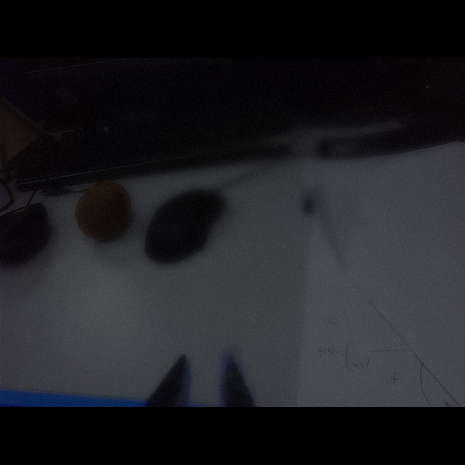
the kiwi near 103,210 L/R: Left
